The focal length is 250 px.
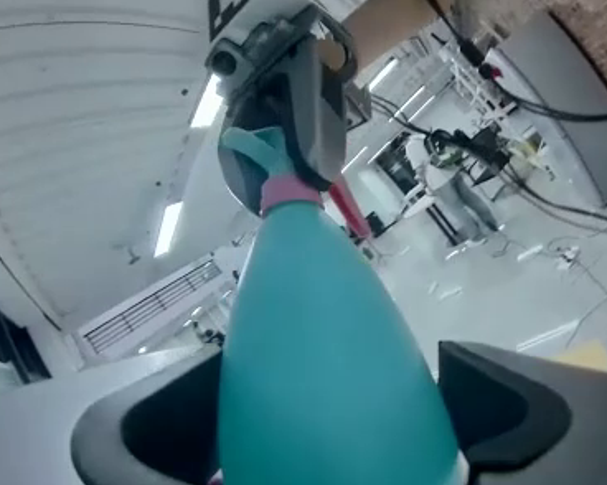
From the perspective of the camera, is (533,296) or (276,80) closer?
(276,80)

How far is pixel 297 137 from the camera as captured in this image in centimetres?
12.0

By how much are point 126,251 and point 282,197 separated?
3.68 meters

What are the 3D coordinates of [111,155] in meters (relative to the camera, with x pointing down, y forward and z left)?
(-0.668, 1.702, 1.567)

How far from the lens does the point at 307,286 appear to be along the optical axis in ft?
0.26

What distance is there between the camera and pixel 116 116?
1.44m

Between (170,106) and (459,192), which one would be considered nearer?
(170,106)

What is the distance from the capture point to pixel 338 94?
0.439 feet

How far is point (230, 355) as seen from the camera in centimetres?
7.6

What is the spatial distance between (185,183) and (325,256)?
9.442 feet

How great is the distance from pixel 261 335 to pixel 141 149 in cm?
243.4

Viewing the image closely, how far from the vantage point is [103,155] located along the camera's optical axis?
64.22 inches

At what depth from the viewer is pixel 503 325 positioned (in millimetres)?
1442

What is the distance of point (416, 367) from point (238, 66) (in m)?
0.21

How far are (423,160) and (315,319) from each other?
2837mm

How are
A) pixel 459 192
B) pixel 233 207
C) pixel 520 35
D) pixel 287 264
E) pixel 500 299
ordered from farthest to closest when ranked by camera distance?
pixel 233 207 → pixel 459 192 → pixel 500 299 → pixel 520 35 → pixel 287 264

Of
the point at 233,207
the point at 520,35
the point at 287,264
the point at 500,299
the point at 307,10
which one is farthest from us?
the point at 233,207

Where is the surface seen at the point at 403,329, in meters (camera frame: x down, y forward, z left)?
(0.029, 0.076, -0.032)

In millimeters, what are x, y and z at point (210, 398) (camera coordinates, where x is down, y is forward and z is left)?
(50, 72, 30)

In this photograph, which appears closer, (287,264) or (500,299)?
(287,264)

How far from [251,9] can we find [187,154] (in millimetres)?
2608

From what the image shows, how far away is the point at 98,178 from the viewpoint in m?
1.78

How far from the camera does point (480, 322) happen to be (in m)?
1.66
